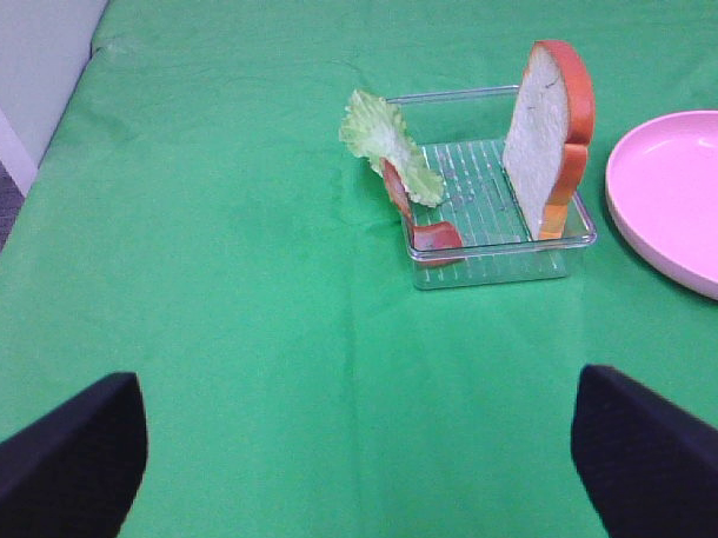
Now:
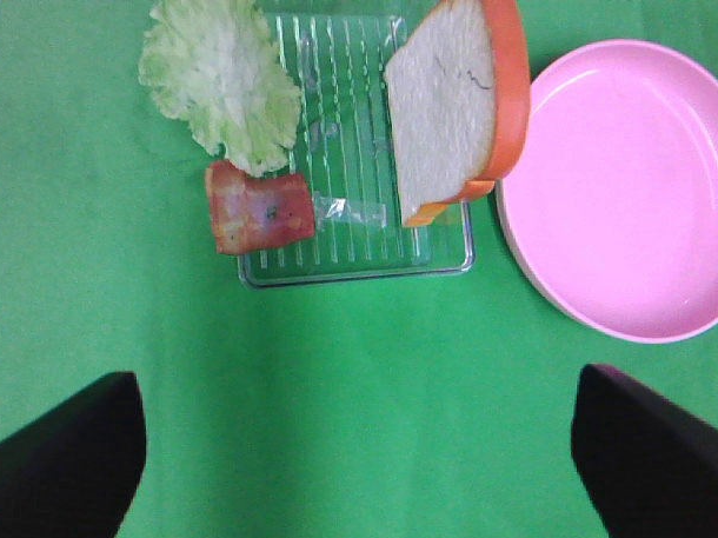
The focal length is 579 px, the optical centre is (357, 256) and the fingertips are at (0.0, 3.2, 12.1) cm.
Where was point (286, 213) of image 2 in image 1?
[441, 243]
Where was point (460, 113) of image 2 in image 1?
[548, 114]
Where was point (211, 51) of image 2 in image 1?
[380, 133]
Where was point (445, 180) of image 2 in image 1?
[552, 167]
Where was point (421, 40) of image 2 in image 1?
[518, 110]
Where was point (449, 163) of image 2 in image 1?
[550, 153]
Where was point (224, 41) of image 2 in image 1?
[388, 132]
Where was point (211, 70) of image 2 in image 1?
[380, 141]
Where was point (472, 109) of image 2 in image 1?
[553, 102]
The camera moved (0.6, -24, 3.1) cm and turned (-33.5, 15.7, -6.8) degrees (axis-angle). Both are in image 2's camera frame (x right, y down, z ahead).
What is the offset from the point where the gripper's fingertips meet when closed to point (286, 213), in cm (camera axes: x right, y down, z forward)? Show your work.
In image 1: (441, 243)
Lens distortion: small
With the camera's turn undone = (441, 243) rotated by (33.5, -15.7, 6.8) degrees = (302, -144)
Disparity in y = -144 − 213 = -357 px
Pixels from centre = -144 − 256 = -400 px
Depth = (focal length × move down − pixels from centre × move ahead) / disparity = (579 × (-24) − (-400) × 3.1) / (-357) = (-13896 − (-1240)) / (-357) = -12656 / (-357) = 35.5 cm
Right of the camera = (x − centre x) × depth / focal length = (286 − 357) × 35.5 / 579 = -4.4 cm
Down from the camera = (y − centre y) × depth / focal length = (213 − 256) × 35.5 / 579 = -2.6 cm
From the fingertips = (right, down, depth) − fingertips = (-4.4, -2.6, 35.5) − (0.0, 3.2, 12.1) = (-4.4, -5.8, 23.4) cm
Between the fingers? no
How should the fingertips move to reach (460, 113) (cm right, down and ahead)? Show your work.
In image 1: (548, 114)
Lens distortion: small
With the camera's turn undone = (548, 114) rotated by (33.5, -15.7, 6.8) degrees = (463, -313)
Disparity in y = -313 − 113 = -426 px
Pixels from centre = -313 − 256 = -569 px
Depth = (focal length × move down − pixels from centre × move ahead) / disparity = (579 × (-24) − (-569) × 3.1) / (-426) = (-13896 − (-1763.9)) / (-426) = -12132.1 / (-426) = 28.5 cm
Right of the camera = (x − centre x) × depth / focal length = (460 − 357) × 28.5 / 579 = 5.1 cm
Down from the camera = (y − centre y) × depth / focal length = (113 − 256) × 28.5 / 579 = -7.0 cm
From the fingertips = (right, down, depth) − fingertips = (5.1, -7.0, 28.5) − (0.0, 3.2, 12.1) = (5.1, -10.2, 16.4) cm
Between the fingers? no
